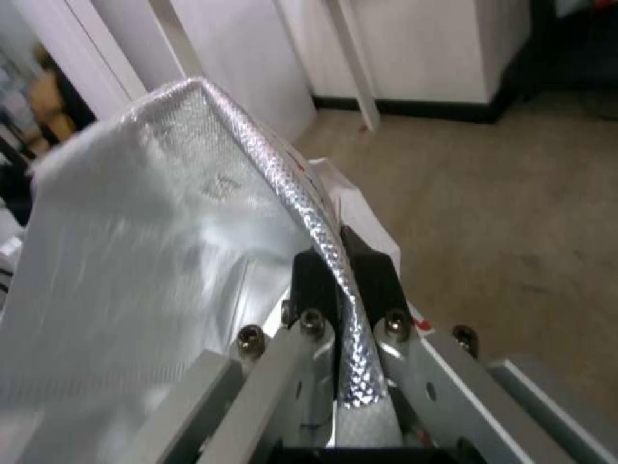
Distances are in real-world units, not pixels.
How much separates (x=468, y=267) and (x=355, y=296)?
676mm

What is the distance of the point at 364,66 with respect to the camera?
117.9 cm

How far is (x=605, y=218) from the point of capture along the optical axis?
0.604 m

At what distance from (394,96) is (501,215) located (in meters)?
0.571

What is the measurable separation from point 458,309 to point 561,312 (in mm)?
169

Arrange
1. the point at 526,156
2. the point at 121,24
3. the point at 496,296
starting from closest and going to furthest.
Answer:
the point at 496,296, the point at 526,156, the point at 121,24

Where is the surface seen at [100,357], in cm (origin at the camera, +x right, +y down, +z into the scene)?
(-13.6, 6.0, 20.0)

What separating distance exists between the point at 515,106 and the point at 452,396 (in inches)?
40.63

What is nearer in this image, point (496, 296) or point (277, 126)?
point (496, 296)

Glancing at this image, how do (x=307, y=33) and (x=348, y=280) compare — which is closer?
(x=348, y=280)

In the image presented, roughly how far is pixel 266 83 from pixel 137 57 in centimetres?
51.8

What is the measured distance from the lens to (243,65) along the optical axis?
1.329 metres

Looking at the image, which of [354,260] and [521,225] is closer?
[354,260]

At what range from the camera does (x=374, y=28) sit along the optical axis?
1.042m

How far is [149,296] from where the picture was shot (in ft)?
0.667

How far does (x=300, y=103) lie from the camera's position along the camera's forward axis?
1.524m

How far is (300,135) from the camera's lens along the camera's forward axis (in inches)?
60.94

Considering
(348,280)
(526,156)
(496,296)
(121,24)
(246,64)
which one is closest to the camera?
(348,280)

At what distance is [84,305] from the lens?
0.638 ft

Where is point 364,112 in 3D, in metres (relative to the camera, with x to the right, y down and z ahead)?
(0.207, -0.348, 1.191)

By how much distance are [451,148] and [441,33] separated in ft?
0.806

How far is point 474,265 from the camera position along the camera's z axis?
0.684 meters

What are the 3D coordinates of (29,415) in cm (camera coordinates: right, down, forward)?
(-16.3, 7.9, 17.9)
